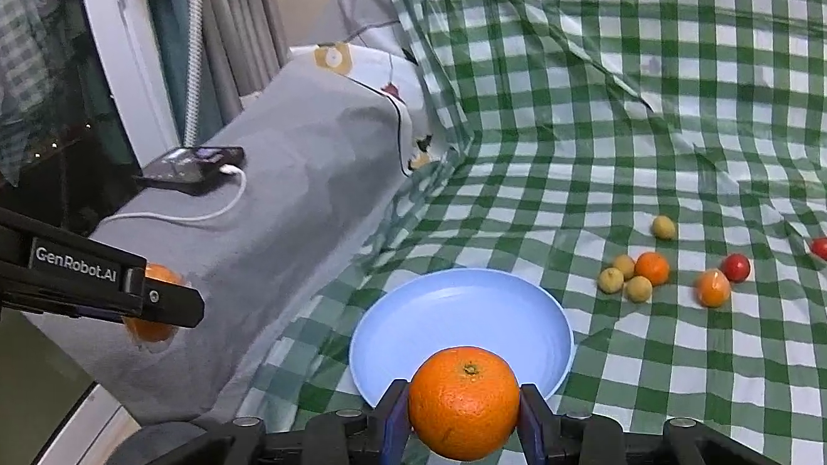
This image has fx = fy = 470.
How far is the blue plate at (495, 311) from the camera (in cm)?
42.7
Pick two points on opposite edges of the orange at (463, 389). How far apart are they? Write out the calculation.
Physical span ≈ 3.4 cm
Edges: (463, 346), (463, 460)
Apparent span = 460 − 346 = 114 px
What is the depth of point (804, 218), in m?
0.512
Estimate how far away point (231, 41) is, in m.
0.804
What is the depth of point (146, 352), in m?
0.324
